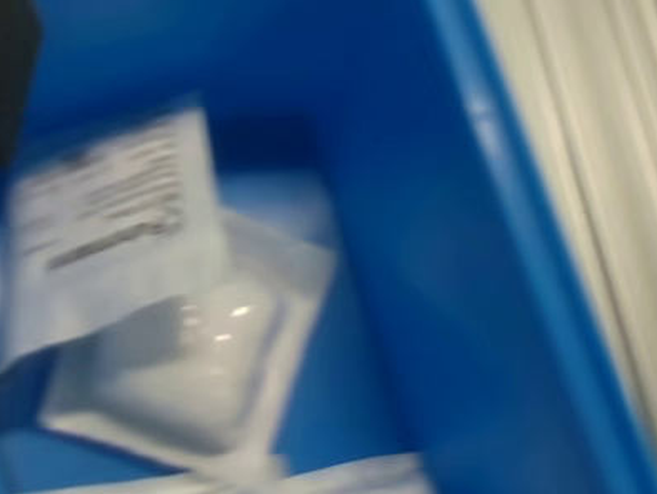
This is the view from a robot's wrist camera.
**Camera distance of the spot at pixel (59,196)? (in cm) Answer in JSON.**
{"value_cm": 30.8}

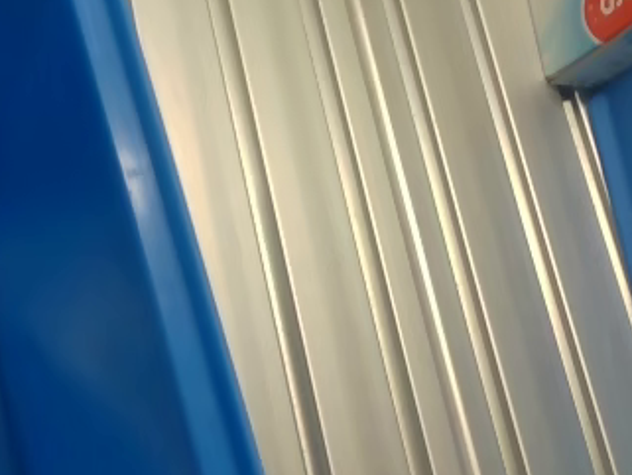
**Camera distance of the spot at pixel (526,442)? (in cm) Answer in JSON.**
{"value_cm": 44.6}

